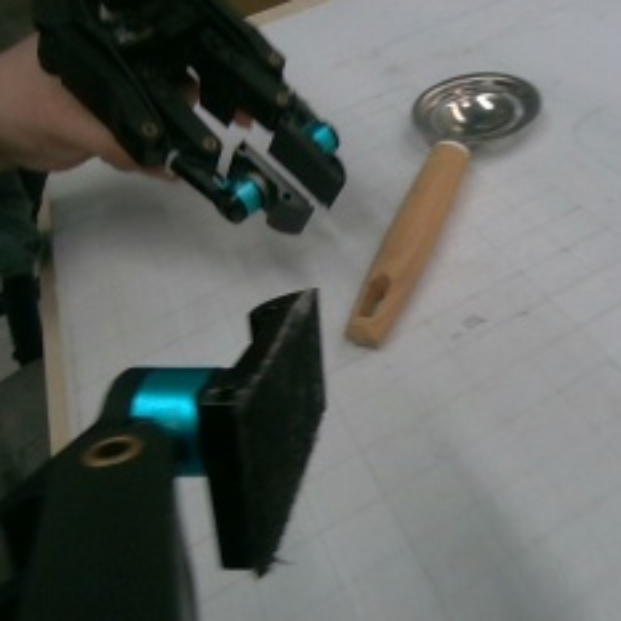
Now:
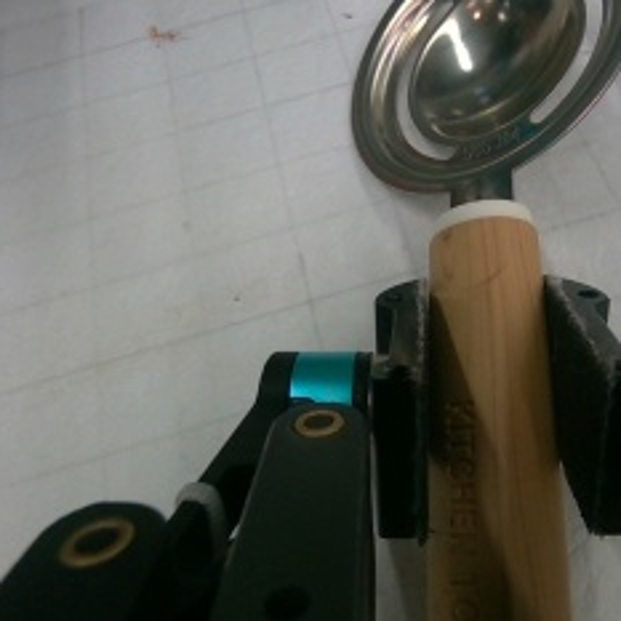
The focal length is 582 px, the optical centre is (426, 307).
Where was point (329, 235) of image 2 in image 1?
[392, 190]
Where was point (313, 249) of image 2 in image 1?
[387, 195]
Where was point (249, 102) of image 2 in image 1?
hidden
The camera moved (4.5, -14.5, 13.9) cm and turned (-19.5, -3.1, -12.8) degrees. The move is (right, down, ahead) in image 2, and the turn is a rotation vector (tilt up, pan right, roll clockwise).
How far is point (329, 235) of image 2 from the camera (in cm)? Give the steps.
Same point in image 1: (392, 190)
Lens distortion: small
Without the rotation = (392, 190) rotated by (19.5, 3.1, 12.8) degrees = (476, -41)
Parallax in y = -41 - 235 = -276 px
Pixels from centre = -41 - 307 = -348 px
Depth = (focal length * move down - pixels from centre * move ahead) / parallax = (582 * (-14.5) - (-348) * 13.9) / (-276) = (-8439 - (-4837.2)) / (-276) = -3601.8 / (-276) = 13.1 cm
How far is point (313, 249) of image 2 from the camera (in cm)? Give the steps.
Same point in image 1: (387, 195)
Lens distortion: small
Without the rotation = (387, 195) rotated by (19.5, 3.1, 12.8) degrees = (469, -36)
Parallax in y = -36 - 249 = -285 px
Pixels from centre = -36 - 307 = -343 px
Depth = (focal length * move down - pixels from centre * move ahead) / parallax = (582 * (-14.5) - (-343) * 13.9) / (-285) = (-8439 - (-4767.7)) / (-285) = -3671.3 / (-285) = 12.9 cm
